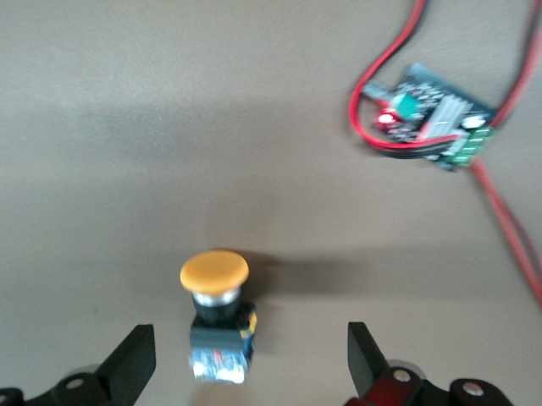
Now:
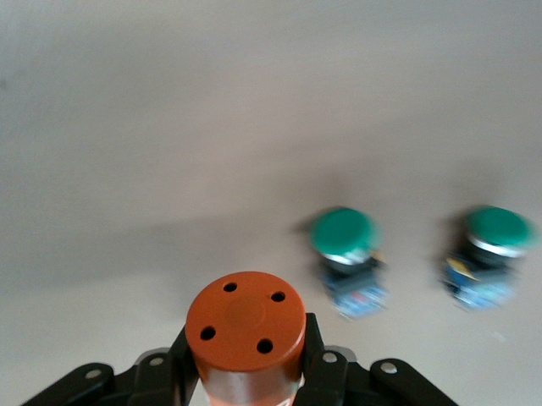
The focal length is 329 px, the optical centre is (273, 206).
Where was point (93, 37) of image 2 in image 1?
[145, 300]
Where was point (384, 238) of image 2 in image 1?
out of view
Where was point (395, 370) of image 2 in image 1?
on the gripper
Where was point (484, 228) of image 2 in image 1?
out of view
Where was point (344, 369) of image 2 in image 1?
on the gripper
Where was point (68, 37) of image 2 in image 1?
[132, 298]
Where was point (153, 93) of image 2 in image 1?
[174, 334]
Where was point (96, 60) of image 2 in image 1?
[144, 311]
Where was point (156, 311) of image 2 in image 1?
out of view
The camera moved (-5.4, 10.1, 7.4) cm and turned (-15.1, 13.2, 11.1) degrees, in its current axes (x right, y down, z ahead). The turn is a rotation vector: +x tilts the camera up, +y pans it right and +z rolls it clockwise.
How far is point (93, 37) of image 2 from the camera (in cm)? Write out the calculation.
Match in image 1: (145, 300)
Lens distortion: small
Without the rotation = (145, 300) rotated by (15.1, -13.2, -11.1) degrees = (72, 248)
Disparity in y = 248 − 37 = 211 px
Pixels from centre = 248 − 206 = 42 px
Depth = (focal length × move down − pixels from centre × move ahead) ÷ disparity = (329 × 10.1 − 42 × 7.4) ÷ 211 = (3322.9 − 310.8) ÷ 211 = 3012.1 ÷ 211 = 14.3 cm
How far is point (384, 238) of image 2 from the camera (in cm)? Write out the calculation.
Match in image 1: out of view, so can't triangulate
Estimated depth ≈ 23.2 cm
